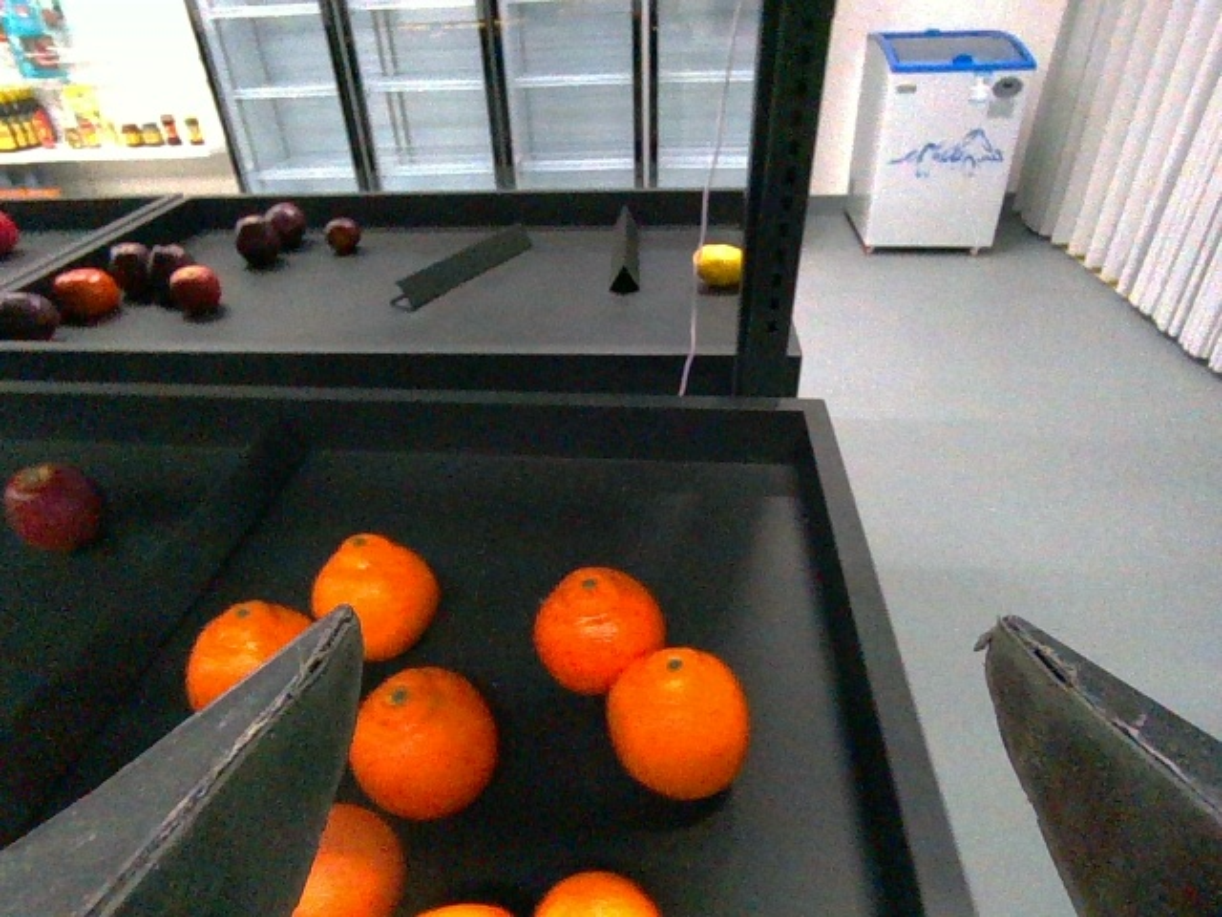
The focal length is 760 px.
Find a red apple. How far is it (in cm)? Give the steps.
Location: (52, 505)
Edges: (53, 463), (53, 549)
Size in the image = 549 - 463 = 86 px
Actual size ≈ 8.7 cm
Distance = focal length * actual size / size in the image = 760 * 8.7 / 86 = 76.9 cm
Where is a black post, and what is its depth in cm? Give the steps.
Location: (783, 199)
Edges: (746, 193), (807, 200)
Size in the image = sqrt((807 - 746)^2 + (200 - 193)^2) = 61 px
Actual size ≈ 5.7 cm
Distance = focal length * actual size / size in the image = 760 * 5.7 / 61 = 71.0 cm
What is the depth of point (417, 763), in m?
0.459
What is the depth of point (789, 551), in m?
0.735
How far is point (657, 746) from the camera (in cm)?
46.8
